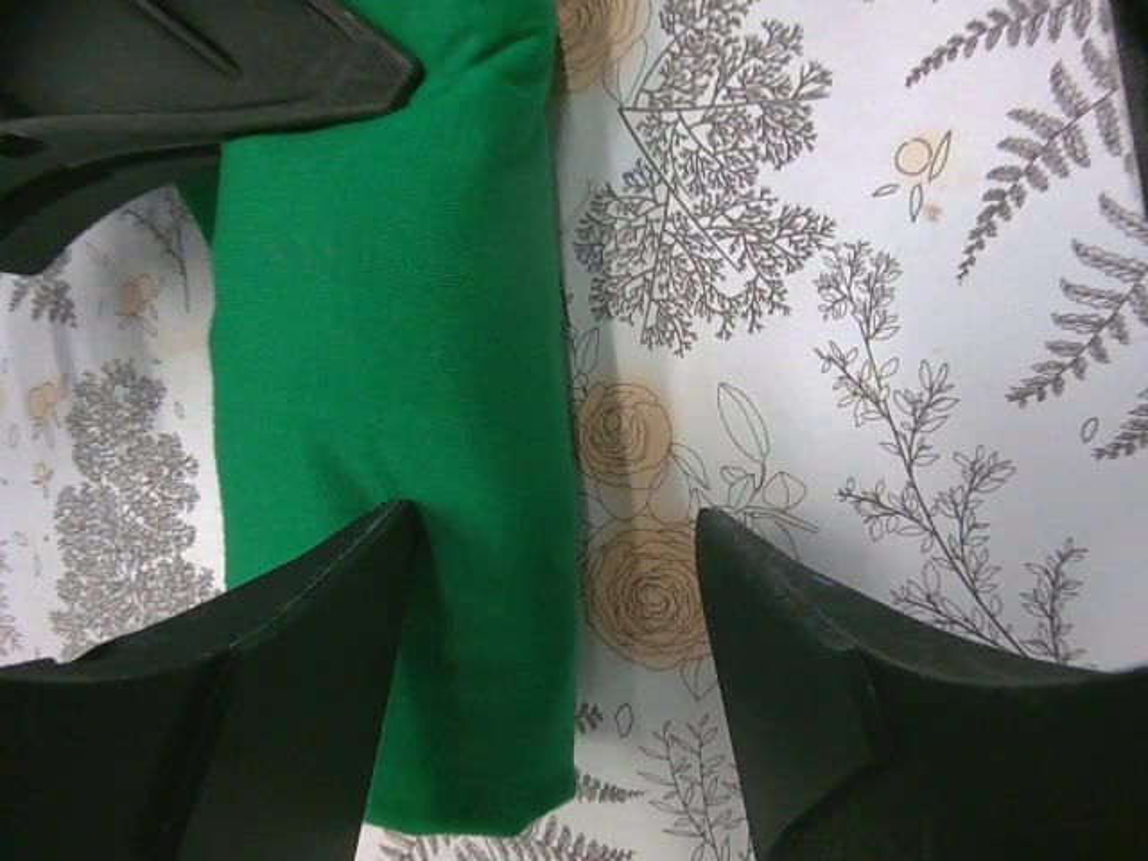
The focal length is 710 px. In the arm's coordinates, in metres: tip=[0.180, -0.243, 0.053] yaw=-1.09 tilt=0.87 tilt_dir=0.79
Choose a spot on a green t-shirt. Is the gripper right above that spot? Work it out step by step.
Green t-shirt: at (384, 359)
Where the gripper would land: (565, 516)
Error right in the picture ≈ -0.032 m
Error up in the picture ≈ 0.034 m
Picture right, in the arm's axes = (cos(yaw), sin(yaw)) = (cos(-1.09), sin(-1.09)) = (0.462, -0.887)
Picture up, in the arm's axes = (-sin(yaw), cos(yaw)) = (0.887, 0.462)
Move = error right × picture right + error up × picture up = -0.032 × (0.462, -0.887) + 0.034 × (0.887, 0.462) = (0.015, 0.044) m
Goal = tip + move = (0.180, -0.243) + (0.015, 0.044) = (0.195, -0.199) m
Length of the move = √(0.015² + 0.044²) = 0.046 m
Lined up (within 0.02 m)? 0.046 ≥ 0.02, so no
